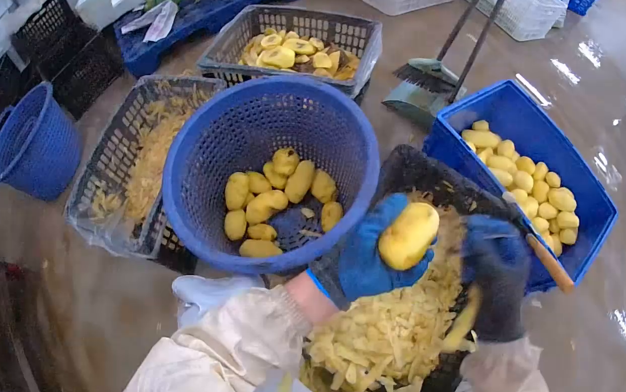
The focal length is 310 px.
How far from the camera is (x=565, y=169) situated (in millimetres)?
820

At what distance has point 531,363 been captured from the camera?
0.819 feet

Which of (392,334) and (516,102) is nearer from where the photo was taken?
(392,334)

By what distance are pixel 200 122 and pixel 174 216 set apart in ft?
0.754

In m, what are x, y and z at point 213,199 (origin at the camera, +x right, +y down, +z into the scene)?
(-0.276, 0.002, 0.831)

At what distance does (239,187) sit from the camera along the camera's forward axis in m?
0.897

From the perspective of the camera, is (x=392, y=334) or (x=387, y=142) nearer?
(x=392, y=334)

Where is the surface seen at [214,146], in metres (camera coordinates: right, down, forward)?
(-0.258, -0.135, 0.776)

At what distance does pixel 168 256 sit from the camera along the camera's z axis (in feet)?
2.506

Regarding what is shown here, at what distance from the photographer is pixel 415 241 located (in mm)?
353

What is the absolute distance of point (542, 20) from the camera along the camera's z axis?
123.6 cm

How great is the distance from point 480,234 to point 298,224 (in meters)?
0.666

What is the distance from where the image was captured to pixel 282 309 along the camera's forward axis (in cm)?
32.2

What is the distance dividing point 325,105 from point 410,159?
0.776 feet

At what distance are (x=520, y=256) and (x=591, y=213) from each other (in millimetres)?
810

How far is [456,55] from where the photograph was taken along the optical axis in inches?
61.60

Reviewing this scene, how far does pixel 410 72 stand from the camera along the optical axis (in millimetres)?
1036

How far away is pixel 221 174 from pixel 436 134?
2.019 feet

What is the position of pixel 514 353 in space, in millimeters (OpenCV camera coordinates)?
(228, 174, 264)

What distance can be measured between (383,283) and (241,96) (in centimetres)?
56.5
